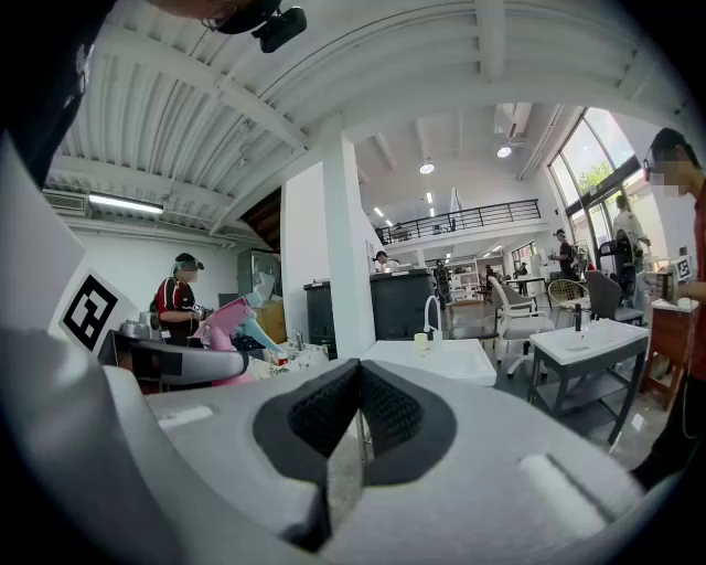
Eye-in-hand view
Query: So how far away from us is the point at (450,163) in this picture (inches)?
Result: Roughly 195.1 inches from the viewpoint.
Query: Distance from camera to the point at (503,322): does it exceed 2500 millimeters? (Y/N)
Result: N.
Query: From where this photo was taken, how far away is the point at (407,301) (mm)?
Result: Roughly 1294 millimeters.
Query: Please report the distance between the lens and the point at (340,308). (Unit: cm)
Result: It's about 118.2 centimeters away.
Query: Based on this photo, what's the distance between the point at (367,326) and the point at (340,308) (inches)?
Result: Around 9.8 inches, point to point.
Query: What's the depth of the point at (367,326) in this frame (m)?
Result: 1.218 meters or so.
